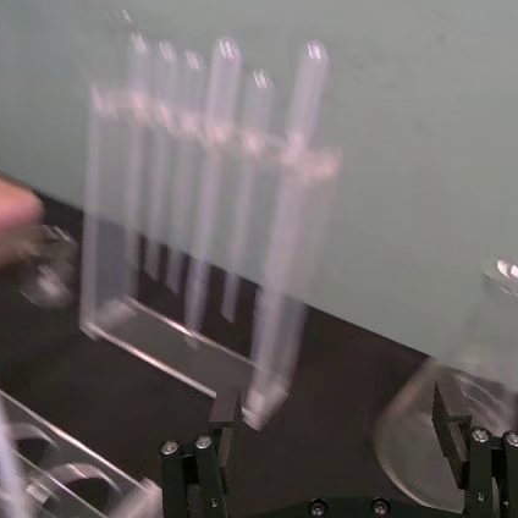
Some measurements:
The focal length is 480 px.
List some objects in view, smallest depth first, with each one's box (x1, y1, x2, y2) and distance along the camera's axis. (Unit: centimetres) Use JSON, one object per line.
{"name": "white plastic tube", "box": [186, 39, 242, 332], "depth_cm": 26.2}
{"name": "white plastic tube", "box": [248, 43, 329, 409], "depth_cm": 29.8}
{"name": "white plastic tube", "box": [125, 33, 150, 296], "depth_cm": 33.8}
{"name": "glass beaker", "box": [21, 225, 78, 308], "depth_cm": 38.6}
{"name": "clear test tube rack", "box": [81, 34, 342, 429], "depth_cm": 75.8}

